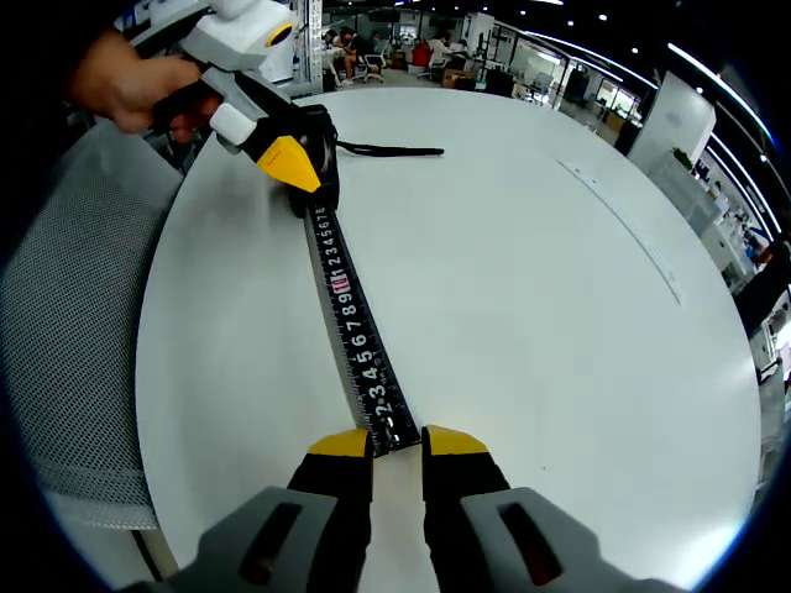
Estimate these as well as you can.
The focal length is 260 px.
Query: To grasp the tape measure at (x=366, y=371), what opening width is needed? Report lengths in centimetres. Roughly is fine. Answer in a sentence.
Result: Side to side, the width of the tape measure at (x=366, y=371) is about 3 cm.
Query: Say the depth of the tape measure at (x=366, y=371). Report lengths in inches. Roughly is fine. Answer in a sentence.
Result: From the viewpoint of this photo, the tape measure at (x=366, y=371) is 5 in away.
